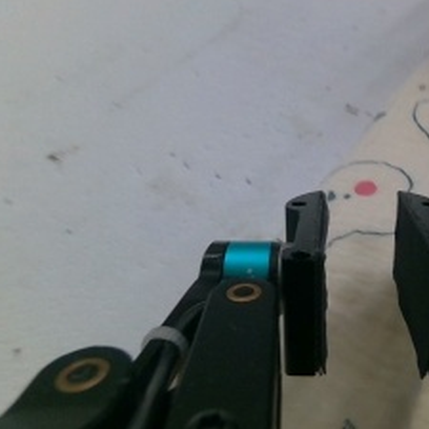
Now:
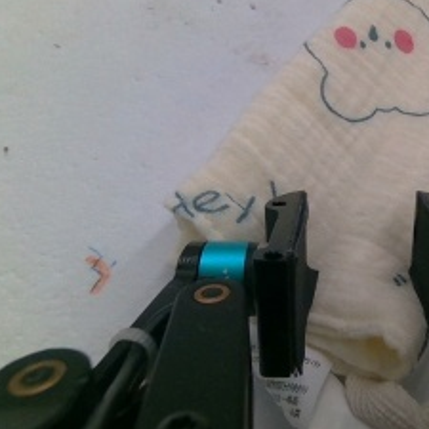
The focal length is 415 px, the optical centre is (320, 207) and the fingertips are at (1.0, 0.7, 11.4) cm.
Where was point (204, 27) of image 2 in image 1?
[204, 206]
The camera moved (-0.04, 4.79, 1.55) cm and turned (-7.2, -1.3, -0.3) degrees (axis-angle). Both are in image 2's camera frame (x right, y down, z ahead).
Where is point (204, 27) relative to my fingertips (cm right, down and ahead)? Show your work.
In image 1: (204, 206)
Lens distortion: small
Without the rotation = (204, 206) rotated by (7.2, 1.3, 0.3) degrees = (213, 153)
Shift in y = 153 - 27 = 126 px
Pixels from centre = 153 - 207 = -54 px
Depth = (focal length · move down - pixels from centre · move ahead) / shift = (415 · 4.79 - (-54) · 1.55) / 126 = (1987.85 - (-83.7)) / 126 = 2071.55 / 126 = 16.4 cm
Right of the camera = (x - centre x) · depth / focal length = (204 - 320) · 16.4 / 415 = -4.6 cm
Down from the camera = (y - centre y) · depth / focal length = (27 - 207) · 16.4 / 415 = -7.1 cm
From the fingertips = (right, down, depth) - fingertips = (-4.6, -7.1, 16.4) - (1.0, 0.7, 11.4) = (-5.6, -7.8, 5.0) cm
Would closing now pinch that exact spot? no
